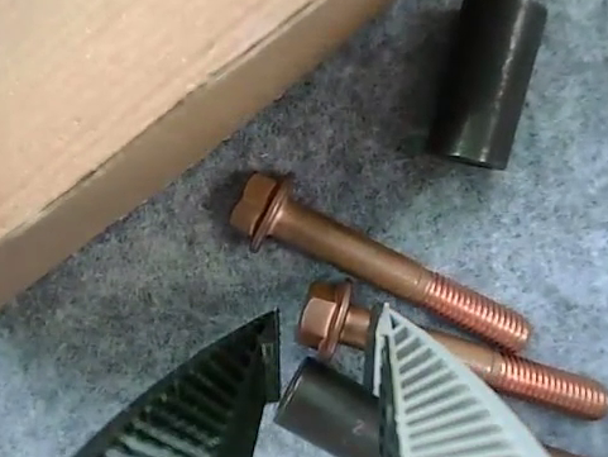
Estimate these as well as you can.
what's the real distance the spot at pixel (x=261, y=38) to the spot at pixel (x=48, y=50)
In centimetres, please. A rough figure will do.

8

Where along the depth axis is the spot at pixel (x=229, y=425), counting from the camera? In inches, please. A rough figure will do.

4

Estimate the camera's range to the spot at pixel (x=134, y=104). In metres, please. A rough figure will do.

0.13

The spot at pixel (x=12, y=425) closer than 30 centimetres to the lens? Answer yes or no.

Yes

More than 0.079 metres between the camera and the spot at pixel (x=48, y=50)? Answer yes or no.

Yes

